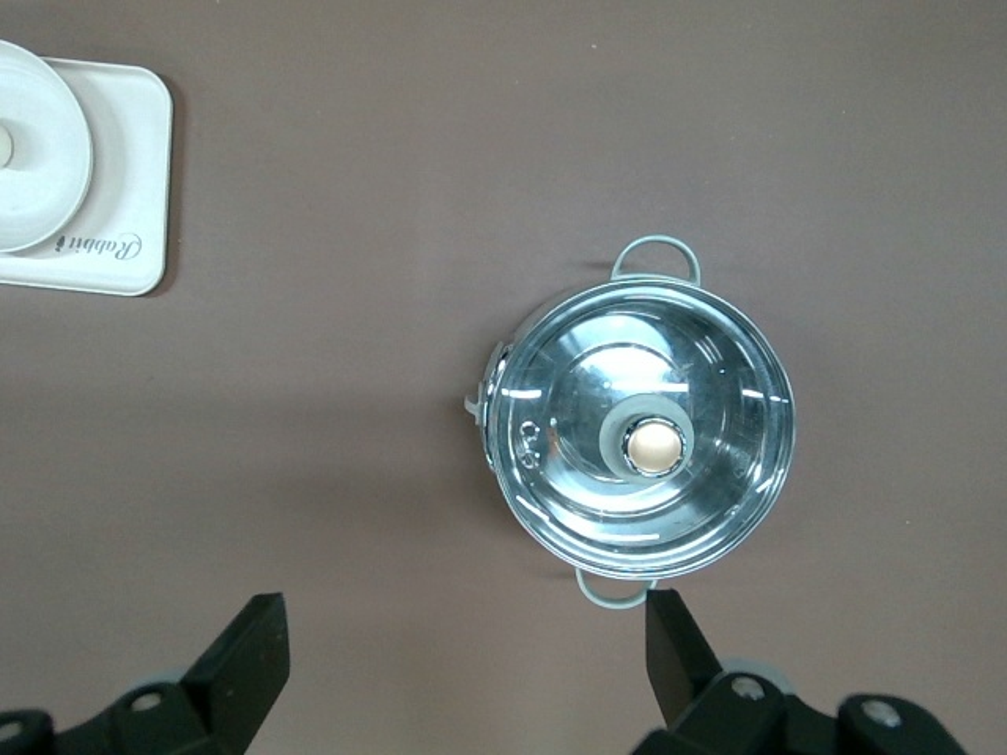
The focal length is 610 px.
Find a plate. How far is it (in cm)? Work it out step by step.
Pixel: (47, 172)
Endpoints: (46, 63), (46, 238)
Size in the image = 238 - 63 = 175 px
True size ~ 16.6 cm
Depth = focal length * true size / size in the image = 610 * 16.6 / 175 = 57.9 cm
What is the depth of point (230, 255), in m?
0.61
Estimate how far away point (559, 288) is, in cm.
60.5
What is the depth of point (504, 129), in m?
0.59
